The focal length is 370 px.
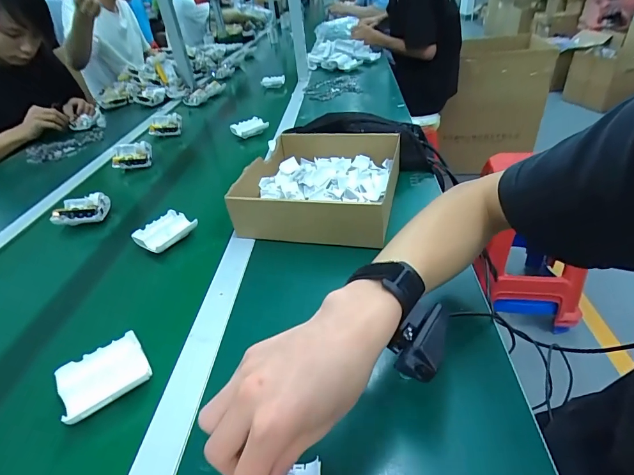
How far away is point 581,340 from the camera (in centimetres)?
112.3

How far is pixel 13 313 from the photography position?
0.587 meters

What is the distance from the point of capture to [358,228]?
49.0cm

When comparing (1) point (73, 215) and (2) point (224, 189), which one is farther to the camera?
(2) point (224, 189)

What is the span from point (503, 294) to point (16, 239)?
3.867 ft

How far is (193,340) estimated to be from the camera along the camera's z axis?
1.344 ft

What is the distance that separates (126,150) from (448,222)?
0.763 m

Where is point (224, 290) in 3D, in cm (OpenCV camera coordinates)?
(-11.8, 6.8, 46.7)

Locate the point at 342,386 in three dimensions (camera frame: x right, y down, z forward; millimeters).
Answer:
(16, 98, 239)

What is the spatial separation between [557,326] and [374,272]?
1.136 m

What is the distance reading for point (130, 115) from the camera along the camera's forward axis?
1.220 meters

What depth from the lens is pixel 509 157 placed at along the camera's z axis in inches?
44.36

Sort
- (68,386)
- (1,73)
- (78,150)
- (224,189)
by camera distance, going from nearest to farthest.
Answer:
(68,386)
(78,150)
(1,73)
(224,189)

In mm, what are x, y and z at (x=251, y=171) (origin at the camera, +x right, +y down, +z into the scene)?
(-105, -106, 586)

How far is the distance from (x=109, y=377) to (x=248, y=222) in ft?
0.827

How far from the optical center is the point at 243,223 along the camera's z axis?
528mm

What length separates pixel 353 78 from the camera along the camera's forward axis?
1175 mm

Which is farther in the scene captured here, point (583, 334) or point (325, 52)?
point (325, 52)

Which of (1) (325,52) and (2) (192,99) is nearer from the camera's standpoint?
(2) (192,99)

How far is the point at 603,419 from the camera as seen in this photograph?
0.340m

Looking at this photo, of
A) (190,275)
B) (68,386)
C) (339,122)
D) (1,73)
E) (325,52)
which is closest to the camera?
(68,386)

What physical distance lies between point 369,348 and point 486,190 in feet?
0.659

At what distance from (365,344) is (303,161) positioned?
0.484 m
